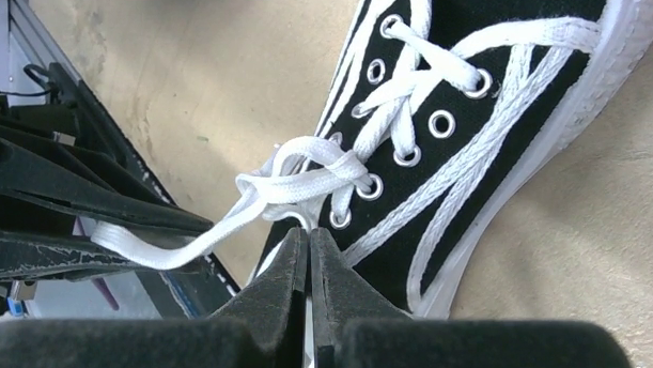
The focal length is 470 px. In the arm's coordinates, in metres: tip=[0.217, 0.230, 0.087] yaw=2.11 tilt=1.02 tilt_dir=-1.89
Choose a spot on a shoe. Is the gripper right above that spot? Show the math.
Shoe: pixel (511, 12)
Going straight down, the gripper lands at: (442, 198)
Gap right in the picture ≈ 0.045 m
Gap up in the picture ≈ 0.067 m
Picture right, in the arm's axes = (cos(yaw), sin(yaw)) = (cos(2.11), sin(2.11)) = (-0.513, 0.858)
Picture up, in the arm's axes = (-sin(yaw), cos(yaw)) = (-0.858, -0.513)
Move = gap right · picture right + gap up · picture up = 0.045 · (-0.513, 0.858) + 0.067 · (-0.858, -0.513) = (-0.081, 0.004) m
Target = tip + move = (0.217, 0.230) + (-0.081, 0.004) = (0.136, 0.234) m
Distance to move = √((-0.081)² + 0.004²) = 0.081 m
Lined up (within 0.02 m)? 0.081 ≥ 0.02, so no
